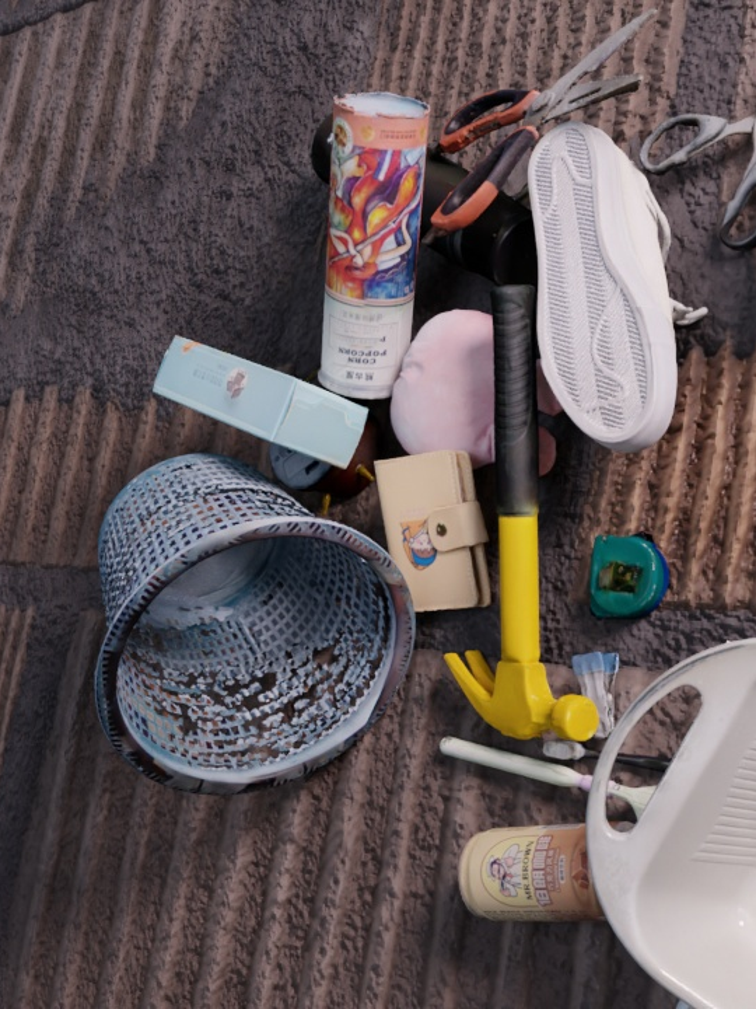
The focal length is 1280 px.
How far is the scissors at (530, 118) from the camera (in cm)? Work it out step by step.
Opposite edges: (653, 9), (429, 240)
Actual span across the view ≈ 22.2 cm
Span in the image = √((653 − 429)² + (240 − 9)²) = 322 px
Depth = focal length × actual span ÷ span in the image = 1280 × 22.2 ÷ 322 = 88.2 cm
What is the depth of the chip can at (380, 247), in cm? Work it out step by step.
Opposite edges: (380, 92), (357, 398)
Actual span across the view ≈ 22.8 cm
Span in the image = √((380 − 357)² + (398 − 92)²) = 307 px
Depth = focal length × actual span ÷ span in the image = 1280 × 22.8 ÷ 307 = 95.1 cm
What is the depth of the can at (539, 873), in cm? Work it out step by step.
Opposite edges: (457, 874), (589, 874)
Actual span across the view ≈ 8.3 cm
Span in the image = 589 − 457 = 132 px
Depth = focal length × actual span ÷ span in the image = 1280 × 8.3 ÷ 132 = 80.5 cm
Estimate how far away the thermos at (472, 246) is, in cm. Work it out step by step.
Opposite edges: (314, 130), (535, 262)
Actual span across the view ≈ 20.1 cm
Span in the image = √((535 − 314)² + (262 − 130)²) = 257 px
Depth = focal length × actual span ÷ span in the image = 1280 × 20.1 ÷ 257 = 100.1 cm
